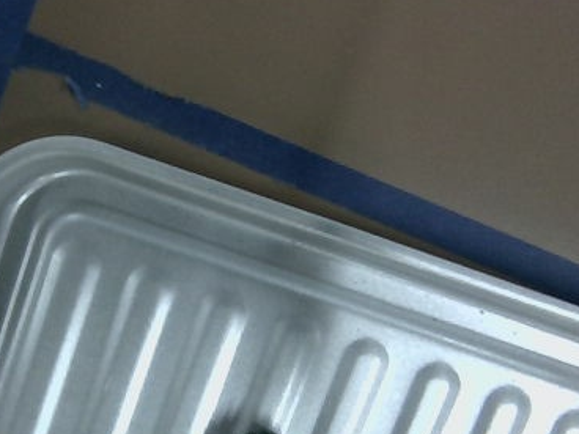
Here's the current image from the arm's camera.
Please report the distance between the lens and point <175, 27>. Approximately 18.5 centimeters
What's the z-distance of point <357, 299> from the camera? Approximately 19.3 centimeters
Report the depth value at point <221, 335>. Approximately 19.0 centimeters
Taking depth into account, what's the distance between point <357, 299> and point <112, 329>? Approximately 6.5 centimeters
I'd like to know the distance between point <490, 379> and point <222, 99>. Approximately 10.2 centimeters
